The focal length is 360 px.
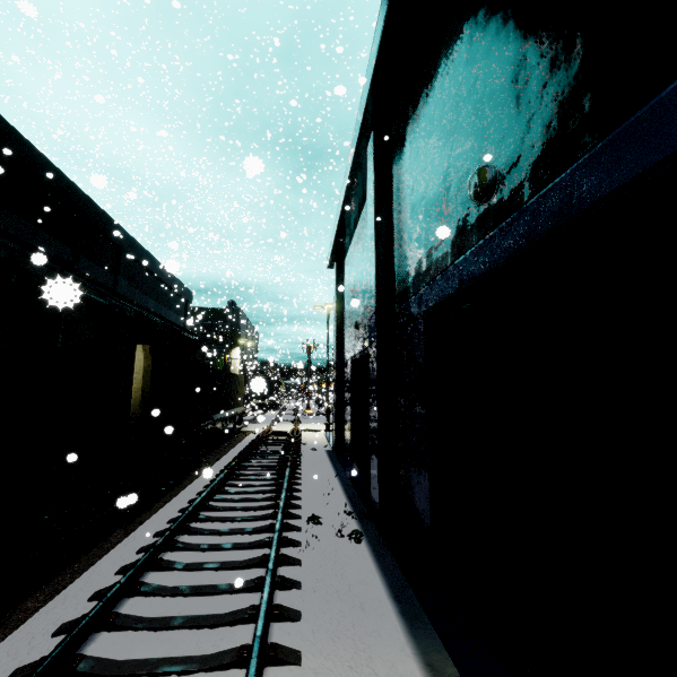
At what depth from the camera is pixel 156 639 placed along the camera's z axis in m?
4.46

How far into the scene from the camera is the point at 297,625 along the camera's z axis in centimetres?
471

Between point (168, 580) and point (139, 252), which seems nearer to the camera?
point (168, 580)

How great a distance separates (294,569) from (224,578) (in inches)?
44.4

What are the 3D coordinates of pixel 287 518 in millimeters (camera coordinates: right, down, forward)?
(-1184, 4172, 8519)

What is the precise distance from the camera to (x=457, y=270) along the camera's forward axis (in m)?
5.44

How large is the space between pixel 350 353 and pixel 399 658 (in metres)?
12.6

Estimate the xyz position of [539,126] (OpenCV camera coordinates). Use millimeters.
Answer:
(2008, -2125, 3574)

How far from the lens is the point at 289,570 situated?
20.0 feet

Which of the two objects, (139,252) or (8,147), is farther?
(139,252)

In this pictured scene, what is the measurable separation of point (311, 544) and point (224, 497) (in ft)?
12.4

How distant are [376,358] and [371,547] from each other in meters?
3.95

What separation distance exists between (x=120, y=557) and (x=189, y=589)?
220 cm

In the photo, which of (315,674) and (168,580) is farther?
(168,580)

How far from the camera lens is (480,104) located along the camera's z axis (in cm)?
476

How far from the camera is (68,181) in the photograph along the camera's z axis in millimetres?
13550

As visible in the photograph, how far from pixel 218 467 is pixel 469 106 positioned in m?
14.4

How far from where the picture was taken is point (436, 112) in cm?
634

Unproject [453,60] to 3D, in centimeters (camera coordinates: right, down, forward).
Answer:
(183, -441, 564)

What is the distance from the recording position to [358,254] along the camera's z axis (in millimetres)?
14778

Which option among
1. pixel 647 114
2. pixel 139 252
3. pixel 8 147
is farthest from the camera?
pixel 139 252

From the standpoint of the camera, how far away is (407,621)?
504 cm

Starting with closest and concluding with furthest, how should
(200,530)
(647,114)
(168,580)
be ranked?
1. (647,114)
2. (168,580)
3. (200,530)
